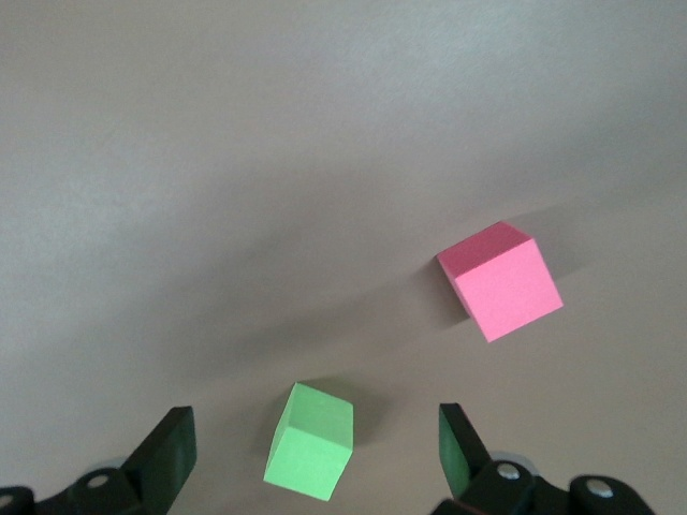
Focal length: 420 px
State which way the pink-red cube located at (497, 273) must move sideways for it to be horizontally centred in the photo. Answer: left
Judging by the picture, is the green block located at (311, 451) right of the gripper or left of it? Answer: left
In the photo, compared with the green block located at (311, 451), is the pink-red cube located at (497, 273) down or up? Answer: up
